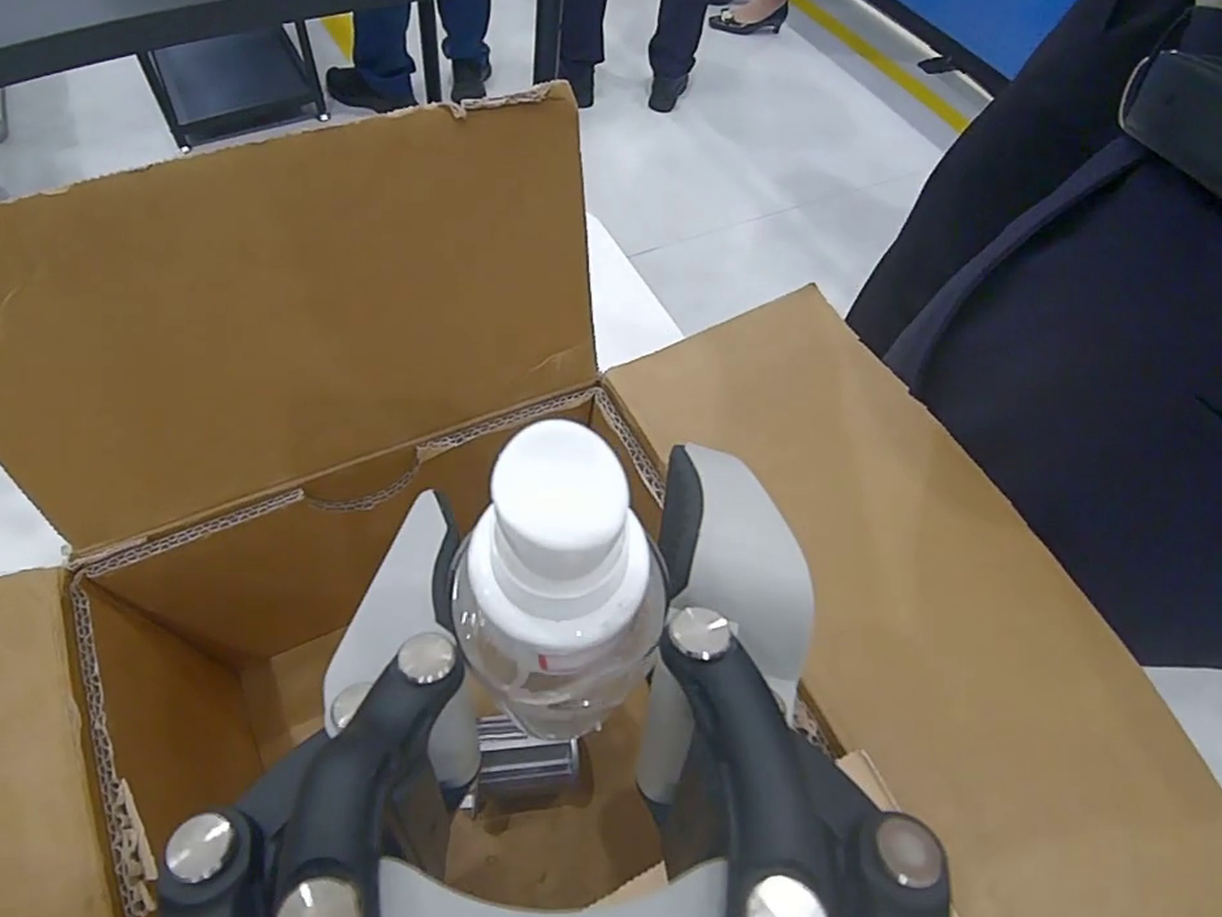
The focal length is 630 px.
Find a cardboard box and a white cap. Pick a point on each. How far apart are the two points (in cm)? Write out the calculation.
Cardboard box: pixel (221, 362), depth ≈ 20.9 cm
White cap: pixel (557, 553), depth ≈ 7.8 cm
Gap in the image plane ≈ 12.8 cm
Depth gap = 20.9 - 7.8 = 13.1 cm
Distance = √(gap in the image plane² + depth gap²) = √(12.8² + 13.1²) = 18.3 cm
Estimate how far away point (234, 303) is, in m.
0.201
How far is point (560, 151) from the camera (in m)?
0.223
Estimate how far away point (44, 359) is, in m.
0.184
